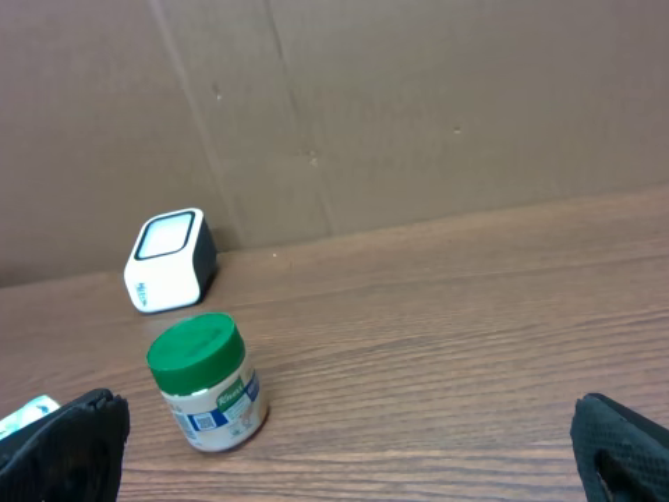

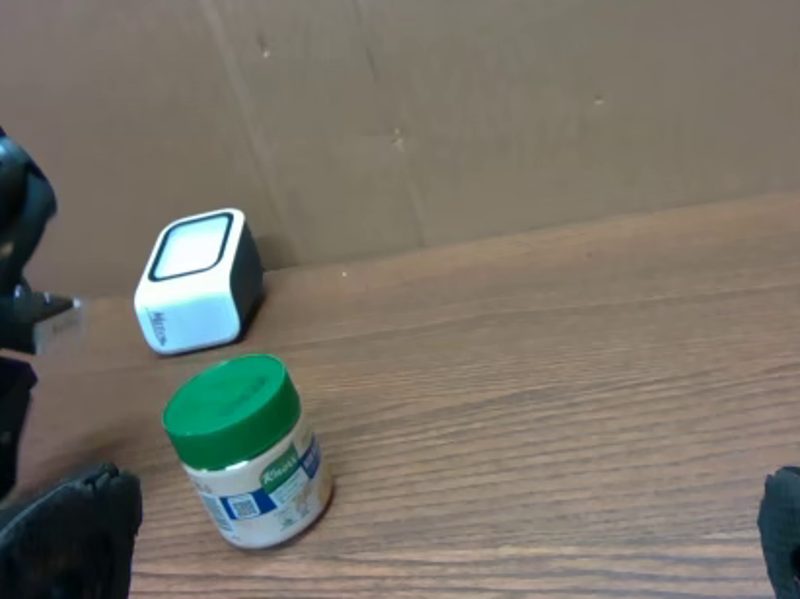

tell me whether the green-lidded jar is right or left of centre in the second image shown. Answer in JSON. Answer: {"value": "left"}
